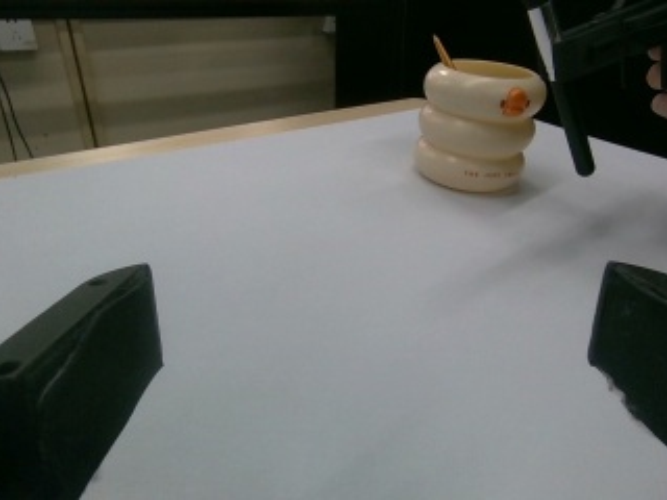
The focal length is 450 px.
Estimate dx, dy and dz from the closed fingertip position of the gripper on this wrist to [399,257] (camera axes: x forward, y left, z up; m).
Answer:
(0.198, -0.036, 0.002)

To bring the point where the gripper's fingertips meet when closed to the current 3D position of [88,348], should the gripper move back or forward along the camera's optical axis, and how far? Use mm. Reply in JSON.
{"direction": "back", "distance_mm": 43}

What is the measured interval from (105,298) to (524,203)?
1.264 feet

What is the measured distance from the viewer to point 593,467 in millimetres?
187

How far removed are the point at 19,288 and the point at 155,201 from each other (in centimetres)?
12.3

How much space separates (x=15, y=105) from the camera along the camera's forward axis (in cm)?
121.4

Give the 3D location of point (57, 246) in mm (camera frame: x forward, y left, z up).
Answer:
(291, 181, 2)

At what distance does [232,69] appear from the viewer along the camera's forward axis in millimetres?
1582

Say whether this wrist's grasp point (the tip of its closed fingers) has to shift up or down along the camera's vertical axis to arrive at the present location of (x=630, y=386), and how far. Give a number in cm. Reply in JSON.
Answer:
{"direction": "down", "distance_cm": 1.9}

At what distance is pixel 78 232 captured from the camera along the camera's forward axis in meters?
0.307

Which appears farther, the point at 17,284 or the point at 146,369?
the point at 17,284

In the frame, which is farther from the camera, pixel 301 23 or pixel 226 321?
pixel 301 23

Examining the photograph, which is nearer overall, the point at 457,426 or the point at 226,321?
the point at 457,426

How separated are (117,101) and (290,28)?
682 mm

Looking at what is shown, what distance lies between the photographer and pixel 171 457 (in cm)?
17.6

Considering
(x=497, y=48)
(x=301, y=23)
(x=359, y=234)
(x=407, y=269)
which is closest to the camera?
(x=407, y=269)

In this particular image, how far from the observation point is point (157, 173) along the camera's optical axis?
1.297ft

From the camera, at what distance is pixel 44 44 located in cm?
120.4

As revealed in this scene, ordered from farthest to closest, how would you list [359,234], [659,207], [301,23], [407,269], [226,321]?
1. [301,23]
2. [659,207]
3. [359,234]
4. [407,269]
5. [226,321]

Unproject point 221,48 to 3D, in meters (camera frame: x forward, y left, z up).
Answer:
(1.525, 0.381, 0.687)

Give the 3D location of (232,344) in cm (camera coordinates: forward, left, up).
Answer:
(22.9, 5.2, -4.8)

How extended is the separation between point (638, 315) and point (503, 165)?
0.333m

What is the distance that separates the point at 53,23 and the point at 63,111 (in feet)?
0.766

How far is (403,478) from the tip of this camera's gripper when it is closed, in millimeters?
106

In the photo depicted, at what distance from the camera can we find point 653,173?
0.476 metres

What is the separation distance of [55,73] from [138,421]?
1392 mm

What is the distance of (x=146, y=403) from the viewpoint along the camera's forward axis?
196mm
